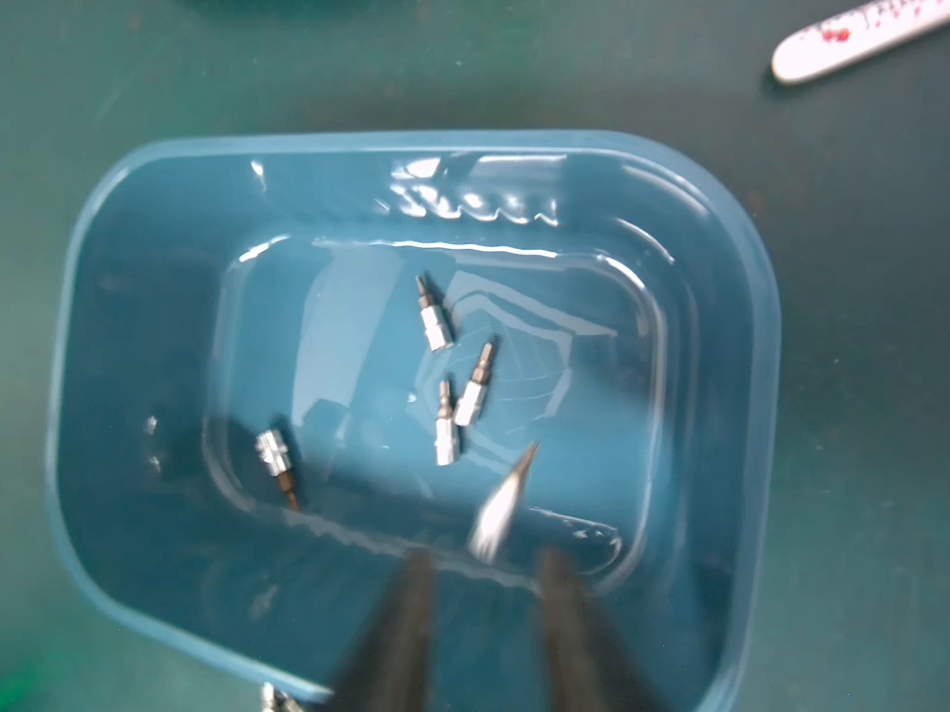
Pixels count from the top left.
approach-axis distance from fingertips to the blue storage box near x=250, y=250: 14.6 centimeters
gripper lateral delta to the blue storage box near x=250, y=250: Left: 12.3 centimeters
